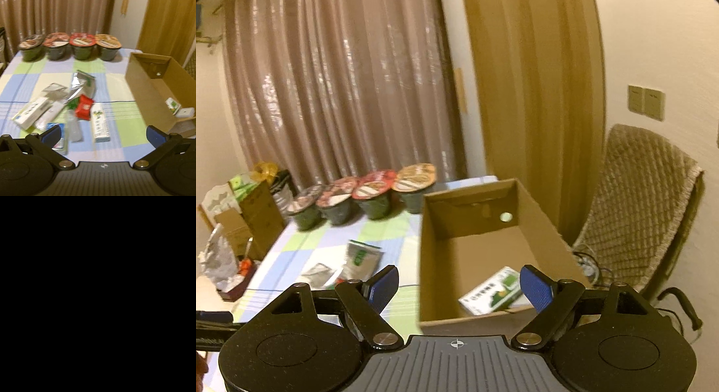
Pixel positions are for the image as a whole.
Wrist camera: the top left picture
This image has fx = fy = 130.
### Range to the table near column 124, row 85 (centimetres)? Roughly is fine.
about 54 cm

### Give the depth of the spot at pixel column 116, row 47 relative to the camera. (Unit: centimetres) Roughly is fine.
about 60 cm

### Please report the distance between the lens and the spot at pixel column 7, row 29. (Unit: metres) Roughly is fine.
about 1.15 m

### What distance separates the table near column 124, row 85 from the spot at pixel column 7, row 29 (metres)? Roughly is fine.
about 1.61 m

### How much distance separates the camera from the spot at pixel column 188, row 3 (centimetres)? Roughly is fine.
about 56 cm

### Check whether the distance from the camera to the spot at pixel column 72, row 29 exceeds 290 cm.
no

